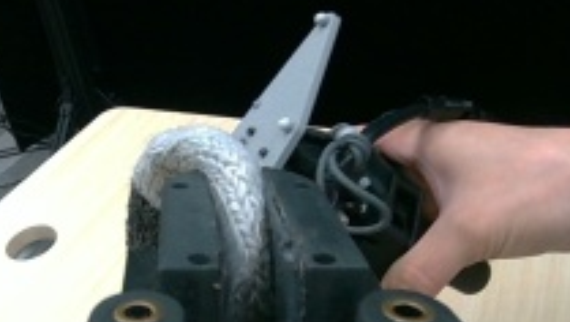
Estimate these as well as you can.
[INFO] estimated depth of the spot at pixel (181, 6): 45.5 in
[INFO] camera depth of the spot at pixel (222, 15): 44.5 in
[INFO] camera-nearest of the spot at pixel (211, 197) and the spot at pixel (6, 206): the spot at pixel (211, 197)
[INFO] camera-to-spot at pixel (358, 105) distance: 44.5 in
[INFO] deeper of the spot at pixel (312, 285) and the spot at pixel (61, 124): the spot at pixel (61, 124)
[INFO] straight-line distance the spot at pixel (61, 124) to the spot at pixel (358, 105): 30.0 in
